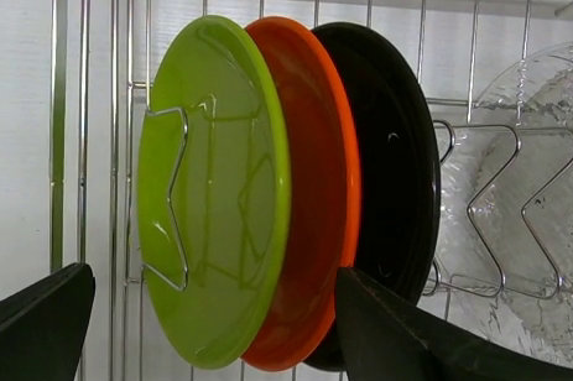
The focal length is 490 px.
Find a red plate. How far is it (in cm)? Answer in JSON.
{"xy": [318, 168], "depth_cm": 16.8}
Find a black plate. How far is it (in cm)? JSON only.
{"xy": [399, 168], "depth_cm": 17.0}
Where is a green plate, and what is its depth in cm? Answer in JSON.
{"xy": [214, 194], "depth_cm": 19.2}
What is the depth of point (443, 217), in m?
0.303
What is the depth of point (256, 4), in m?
0.278
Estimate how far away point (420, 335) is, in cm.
8.9
